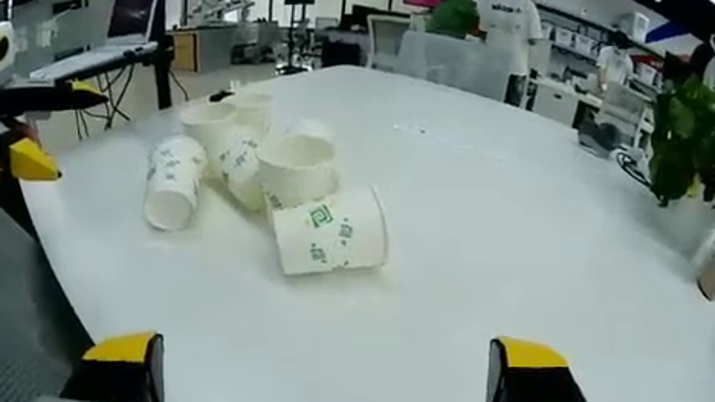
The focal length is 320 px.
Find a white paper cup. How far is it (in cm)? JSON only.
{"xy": [313, 167], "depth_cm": 26.3}
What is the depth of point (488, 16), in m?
1.858
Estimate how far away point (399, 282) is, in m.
0.263
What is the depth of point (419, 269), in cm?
27.7
